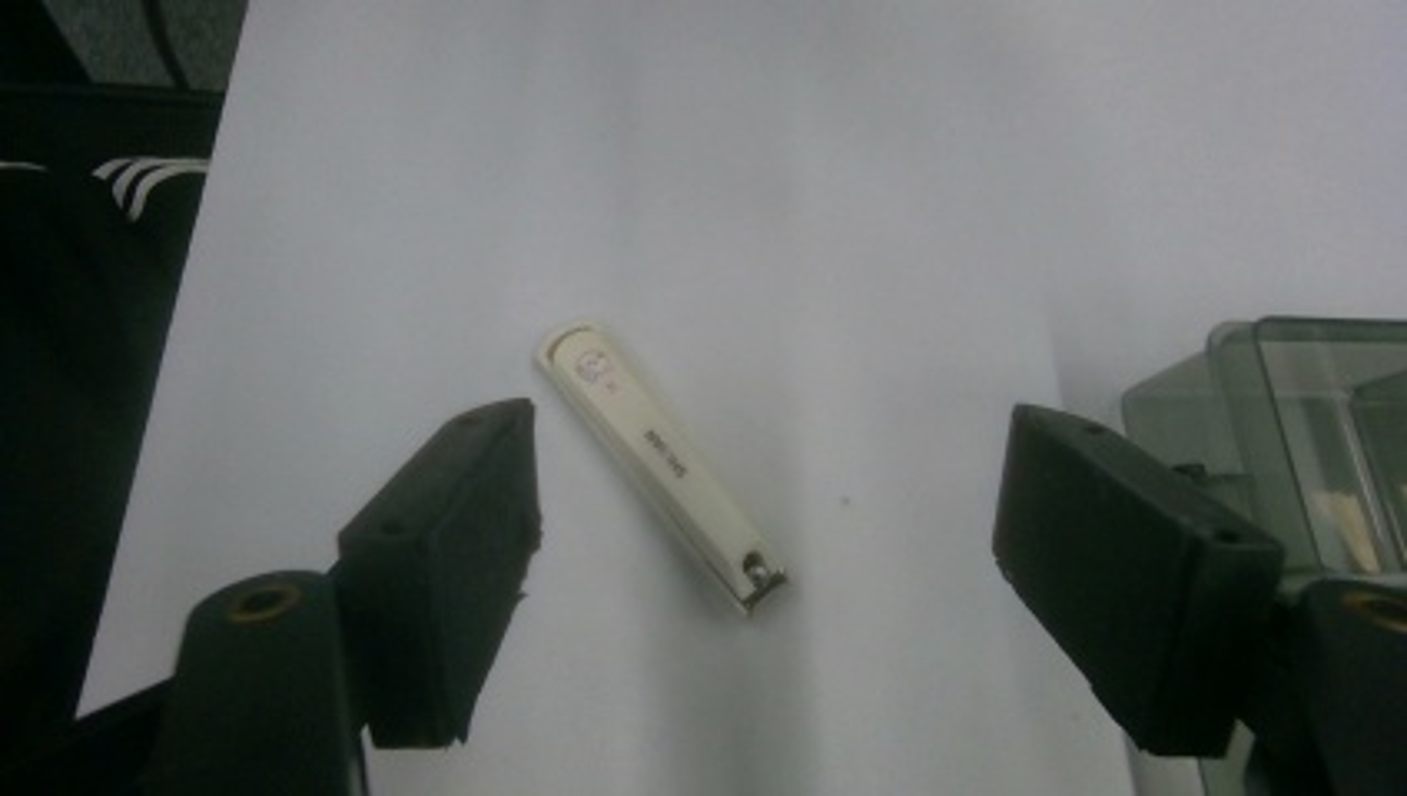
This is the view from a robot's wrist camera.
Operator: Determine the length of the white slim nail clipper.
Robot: 70 mm
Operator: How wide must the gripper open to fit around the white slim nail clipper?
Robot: 13 mm
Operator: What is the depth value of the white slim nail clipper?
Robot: 156 mm
